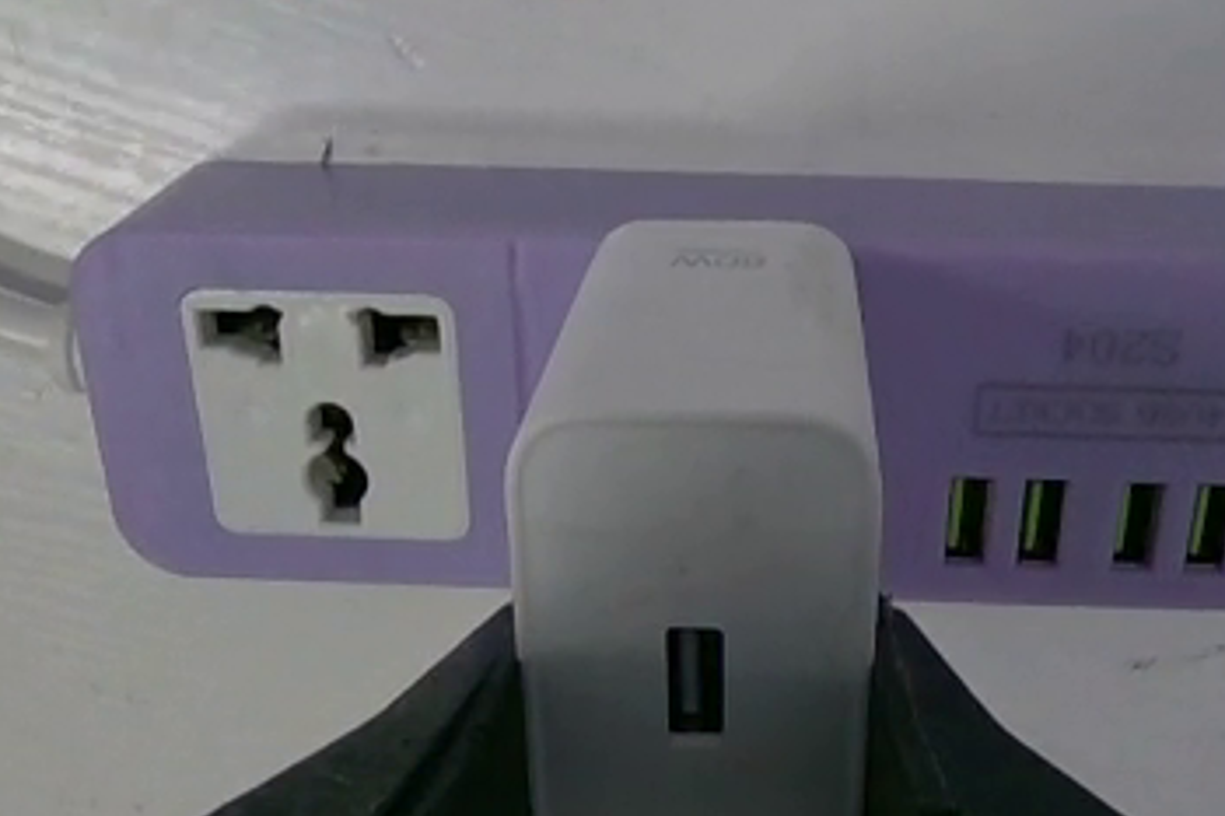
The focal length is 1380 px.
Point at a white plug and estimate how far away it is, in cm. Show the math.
Position in the image: (698, 450)
Edge pixels: (512, 569), (876, 569)
Size in the image = 876 - 512 = 364 px
True size ~ 3.1 cm
Depth = focal length * true size / size in the image = 1380 * 3.1 / 364 = 11.8 cm
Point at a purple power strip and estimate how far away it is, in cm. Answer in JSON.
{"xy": [1132, 344], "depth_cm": 16.6}
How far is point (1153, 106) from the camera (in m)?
0.183
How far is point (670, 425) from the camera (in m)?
0.110
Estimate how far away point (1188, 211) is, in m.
0.178
